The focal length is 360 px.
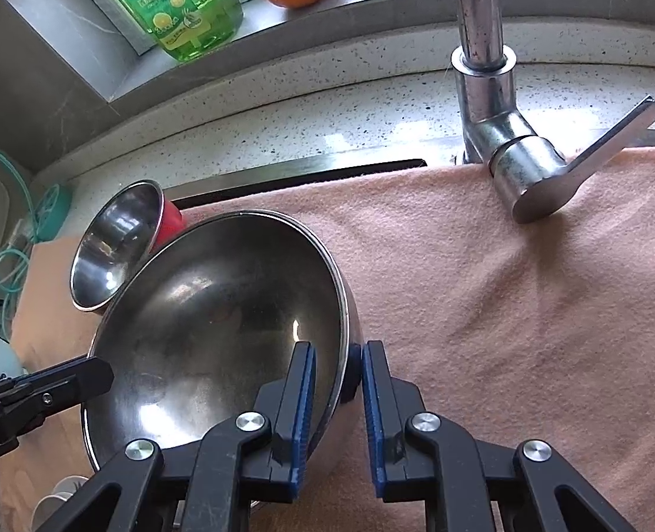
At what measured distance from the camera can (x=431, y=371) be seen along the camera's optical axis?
0.567ft

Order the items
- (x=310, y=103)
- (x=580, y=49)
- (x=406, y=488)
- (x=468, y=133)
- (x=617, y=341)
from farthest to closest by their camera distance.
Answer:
(x=310, y=103)
(x=580, y=49)
(x=468, y=133)
(x=617, y=341)
(x=406, y=488)

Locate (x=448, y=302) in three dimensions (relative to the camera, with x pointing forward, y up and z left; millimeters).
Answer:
(183, -19, -64)

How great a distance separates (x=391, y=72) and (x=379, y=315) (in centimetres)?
25.0

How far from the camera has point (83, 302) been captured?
0.746 feet

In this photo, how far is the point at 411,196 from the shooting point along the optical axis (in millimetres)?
219

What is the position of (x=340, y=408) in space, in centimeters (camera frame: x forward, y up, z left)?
(11.0, -4.5, -0.4)

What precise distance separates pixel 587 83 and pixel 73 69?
58.0cm

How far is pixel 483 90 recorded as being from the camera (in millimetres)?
165

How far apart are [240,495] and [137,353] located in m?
0.148

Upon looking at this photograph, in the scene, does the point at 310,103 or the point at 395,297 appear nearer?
the point at 395,297

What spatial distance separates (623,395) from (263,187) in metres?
0.313

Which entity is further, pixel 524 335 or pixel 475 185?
pixel 475 185

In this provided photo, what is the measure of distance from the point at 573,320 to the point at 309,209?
0.179m

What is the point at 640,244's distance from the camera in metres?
0.147

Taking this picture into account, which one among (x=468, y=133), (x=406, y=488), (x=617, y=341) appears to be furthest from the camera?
(x=468, y=133)

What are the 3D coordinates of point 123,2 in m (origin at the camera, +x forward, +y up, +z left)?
(0.245, 0.257, 0.203)

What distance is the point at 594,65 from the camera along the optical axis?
241 millimetres

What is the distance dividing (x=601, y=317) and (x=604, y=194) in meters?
0.076

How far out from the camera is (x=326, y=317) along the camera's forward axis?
0.483ft

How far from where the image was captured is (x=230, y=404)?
0.165m

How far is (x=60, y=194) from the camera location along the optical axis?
1.596ft

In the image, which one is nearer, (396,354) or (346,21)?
(396,354)
